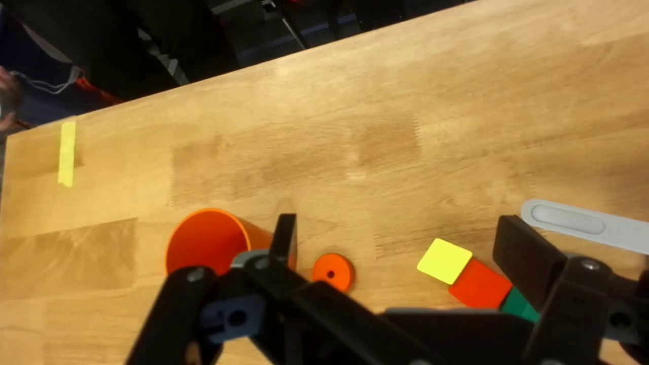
The yellow block located at <444, 261> measures 3 centimeters across.
